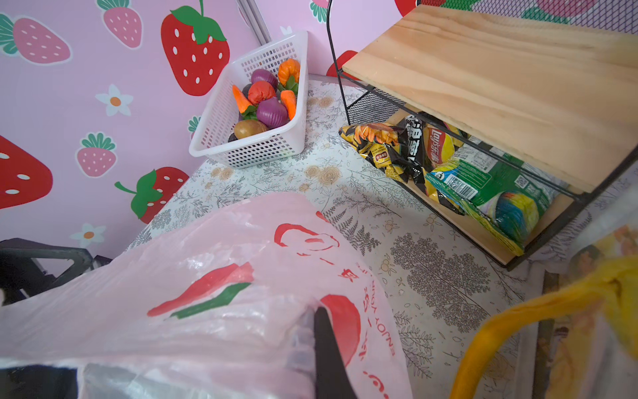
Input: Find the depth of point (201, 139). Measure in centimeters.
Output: 50.5 cm
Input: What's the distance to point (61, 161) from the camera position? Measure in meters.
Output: 0.470 m
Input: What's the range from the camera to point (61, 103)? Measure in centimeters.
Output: 44.2 cm
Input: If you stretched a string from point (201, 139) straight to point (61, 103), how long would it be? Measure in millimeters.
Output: 261 mm
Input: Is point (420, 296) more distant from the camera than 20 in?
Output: nope
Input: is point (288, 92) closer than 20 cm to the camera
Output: nope
